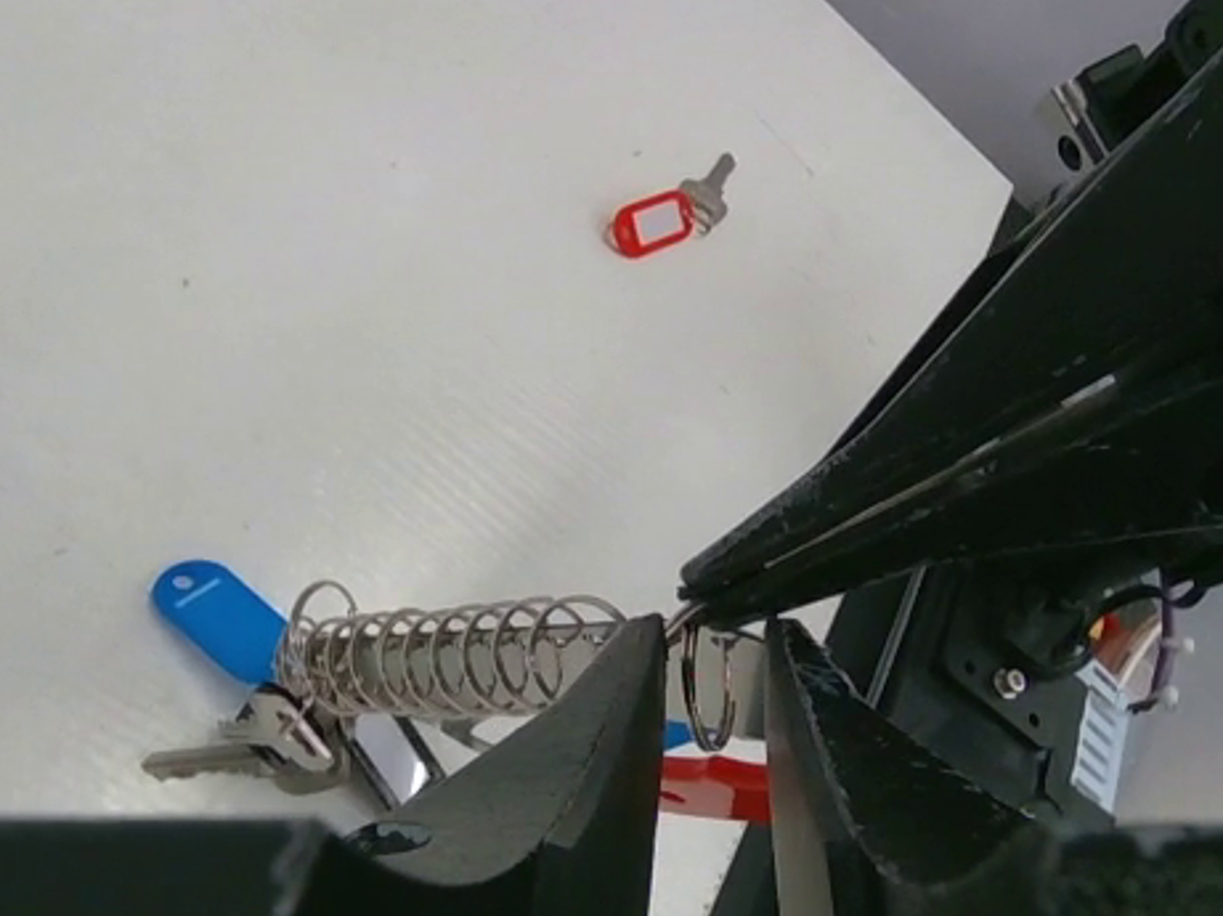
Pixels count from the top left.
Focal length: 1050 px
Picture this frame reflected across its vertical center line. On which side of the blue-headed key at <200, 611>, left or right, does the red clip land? left
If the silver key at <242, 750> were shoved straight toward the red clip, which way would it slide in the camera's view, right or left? right
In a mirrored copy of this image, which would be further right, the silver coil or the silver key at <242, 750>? the silver key
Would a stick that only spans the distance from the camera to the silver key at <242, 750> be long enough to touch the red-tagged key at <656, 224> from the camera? no
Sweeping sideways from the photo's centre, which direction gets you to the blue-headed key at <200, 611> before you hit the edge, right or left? left
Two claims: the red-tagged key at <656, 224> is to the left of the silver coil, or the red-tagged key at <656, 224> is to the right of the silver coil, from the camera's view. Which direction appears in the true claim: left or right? right
